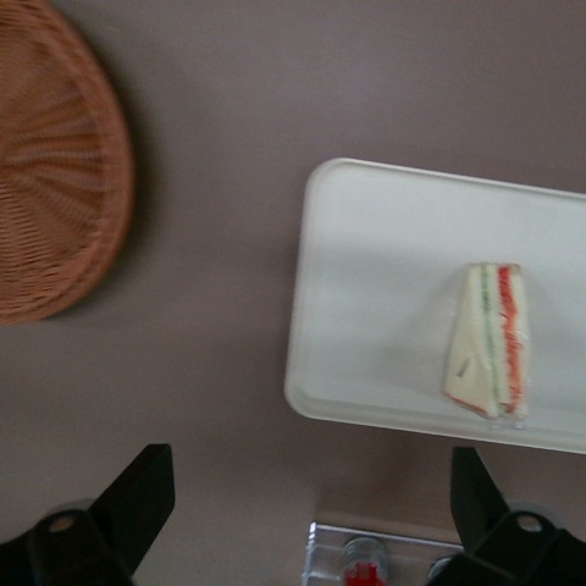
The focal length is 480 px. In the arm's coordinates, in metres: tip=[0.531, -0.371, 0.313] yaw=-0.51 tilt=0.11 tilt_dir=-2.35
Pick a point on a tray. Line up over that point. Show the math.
Tray: pixel (360, 280)
Where the gripper would land: (345, 269)
Gap right in the picture ≈ 0.014 m
Gap up in the picture ≈ -0.011 m
Picture right, in the arm's axes = (cos(yaw), sin(yaw)) = (cos(-0.51), sin(-0.51)) = (0.873, -0.488)
Picture up, in the arm's axes = (-sin(yaw), cos(yaw)) = (0.488, 0.873)
Move = gap right · picture right + gap up · picture up = 0.014 · (0.873, -0.488) + (-0.011) · (0.488, 0.873) = (0.007, -0.016) m
Target = tip + move = (0.531, -0.371) + (0.007, -0.016) = (0.538, -0.387) m
Distance to move = √(0.007² + (-0.016)²) = 0.017 m
Lined up already (within 0.02 m)? 0.017 < 0.02, so yes
